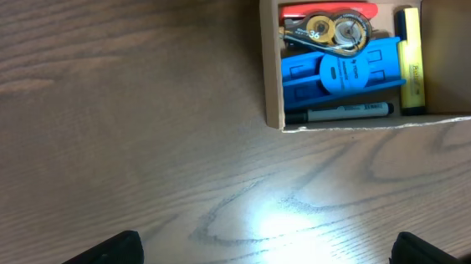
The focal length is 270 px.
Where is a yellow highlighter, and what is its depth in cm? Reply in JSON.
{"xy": [410, 53], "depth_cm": 29.8}
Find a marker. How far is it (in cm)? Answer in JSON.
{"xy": [373, 109], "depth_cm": 30.2}
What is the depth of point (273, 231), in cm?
32.5
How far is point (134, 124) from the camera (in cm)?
29.6
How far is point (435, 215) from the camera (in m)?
0.34
